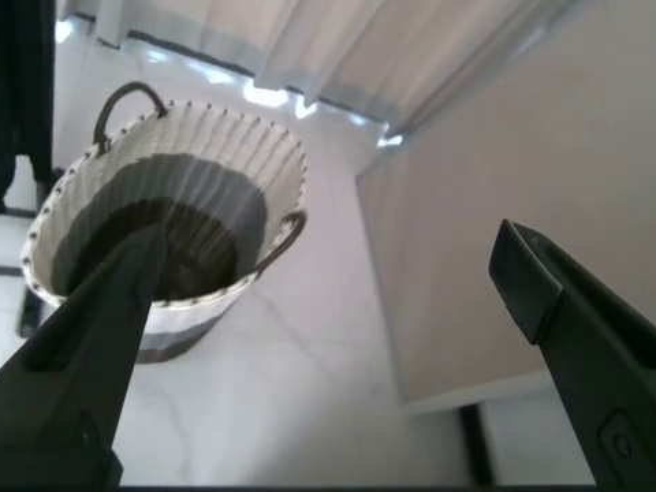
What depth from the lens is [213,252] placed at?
1.063 metres

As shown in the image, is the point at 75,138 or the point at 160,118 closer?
the point at 160,118

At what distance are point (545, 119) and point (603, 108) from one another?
0.406 feet

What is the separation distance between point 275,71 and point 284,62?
47mm

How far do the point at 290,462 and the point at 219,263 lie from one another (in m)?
0.503

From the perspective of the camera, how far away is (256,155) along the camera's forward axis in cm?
90.7

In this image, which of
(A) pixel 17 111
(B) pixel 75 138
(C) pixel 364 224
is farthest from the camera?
(C) pixel 364 224

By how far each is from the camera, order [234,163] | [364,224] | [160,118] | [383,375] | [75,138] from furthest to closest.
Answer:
1. [364,224]
2. [383,375]
3. [75,138]
4. [234,163]
5. [160,118]

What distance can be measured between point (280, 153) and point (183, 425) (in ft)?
2.045

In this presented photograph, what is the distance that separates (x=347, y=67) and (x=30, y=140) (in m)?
1.159

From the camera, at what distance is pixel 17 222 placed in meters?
0.930

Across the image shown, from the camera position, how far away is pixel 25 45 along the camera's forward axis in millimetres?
477

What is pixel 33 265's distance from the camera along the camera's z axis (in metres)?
0.544

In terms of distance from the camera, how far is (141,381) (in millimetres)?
932

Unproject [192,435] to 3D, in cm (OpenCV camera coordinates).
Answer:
(-29.9, 41.5, 94.3)

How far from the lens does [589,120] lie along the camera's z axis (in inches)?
39.44

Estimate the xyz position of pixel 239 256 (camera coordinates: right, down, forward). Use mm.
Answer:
(-203, 23, 999)

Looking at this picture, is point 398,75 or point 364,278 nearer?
point 364,278

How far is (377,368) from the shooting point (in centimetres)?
127.7

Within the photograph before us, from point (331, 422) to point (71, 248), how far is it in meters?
0.752

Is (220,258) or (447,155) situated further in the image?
(447,155)

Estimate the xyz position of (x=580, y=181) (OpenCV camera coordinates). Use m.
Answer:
(0.547, -0.142, 0.996)

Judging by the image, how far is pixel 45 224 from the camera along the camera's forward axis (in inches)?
22.49
